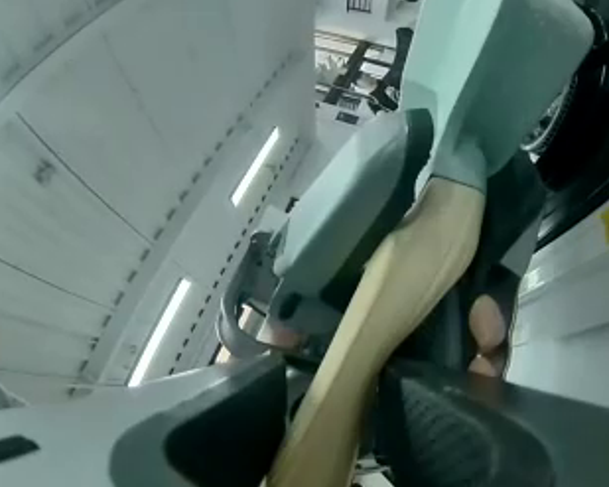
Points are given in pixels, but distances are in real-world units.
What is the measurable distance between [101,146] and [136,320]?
5.256ft

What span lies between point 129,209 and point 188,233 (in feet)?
2.42

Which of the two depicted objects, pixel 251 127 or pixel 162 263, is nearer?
pixel 162 263

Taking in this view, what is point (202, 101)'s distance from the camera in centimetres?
255.6

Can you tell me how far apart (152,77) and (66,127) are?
30.02 inches

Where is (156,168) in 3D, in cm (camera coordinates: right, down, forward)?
(-127.4, -62.0, 239.3)

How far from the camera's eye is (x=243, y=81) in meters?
3.02

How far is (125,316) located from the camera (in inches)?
98.35

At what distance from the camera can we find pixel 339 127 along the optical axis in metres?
3.94

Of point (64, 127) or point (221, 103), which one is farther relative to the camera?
point (221, 103)

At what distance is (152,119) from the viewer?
211.7cm

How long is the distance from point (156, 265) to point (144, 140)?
3.721 feet

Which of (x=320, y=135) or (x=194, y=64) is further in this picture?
(x=320, y=135)

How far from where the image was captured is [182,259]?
3.07m

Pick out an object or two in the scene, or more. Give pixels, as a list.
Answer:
- handle [363, 367]
- pan [491, 52]

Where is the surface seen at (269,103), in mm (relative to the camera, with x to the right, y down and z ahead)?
(-453, -1692, 3394)

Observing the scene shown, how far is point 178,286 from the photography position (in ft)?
8.94

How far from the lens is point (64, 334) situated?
198.7cm
